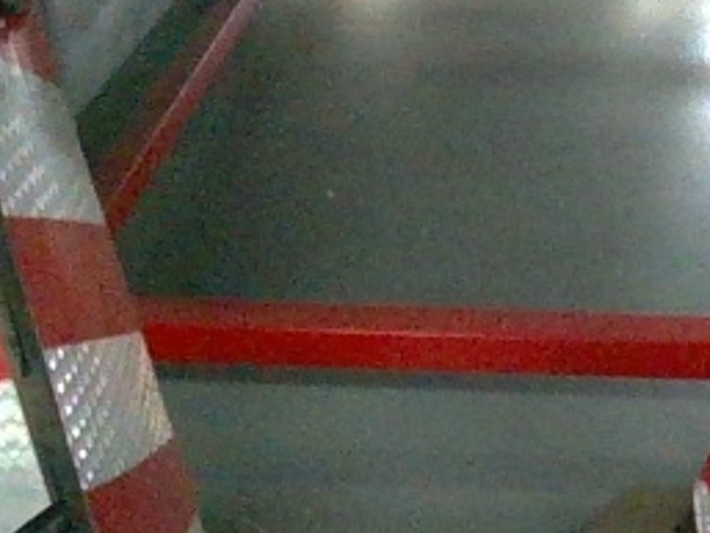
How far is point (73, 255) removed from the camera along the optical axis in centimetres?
52.0

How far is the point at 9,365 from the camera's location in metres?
0.45

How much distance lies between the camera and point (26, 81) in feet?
1.59

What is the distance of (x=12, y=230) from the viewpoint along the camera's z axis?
45.3 centimetres

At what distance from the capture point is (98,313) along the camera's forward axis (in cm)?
54.0
